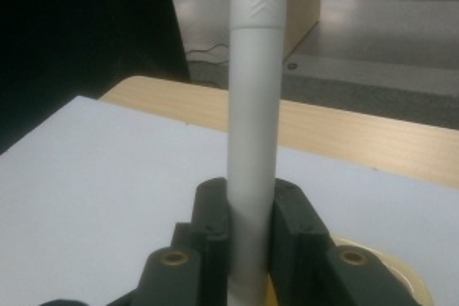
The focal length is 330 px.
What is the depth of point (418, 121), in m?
1.276
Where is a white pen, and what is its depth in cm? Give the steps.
Location: (249, 153)
Edge pixels: (227, 181), (274, 183)
Apparent size = sqrt((274 - 227)^2 + (183 - 181)^2) = 47 px
Physical size: about 1.3 cm
Distance from the camera = focal length * physical size / apparent size = 330 * 1.3 / 47 = 9.1 cm
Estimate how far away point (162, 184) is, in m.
0.312
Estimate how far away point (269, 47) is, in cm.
7.9
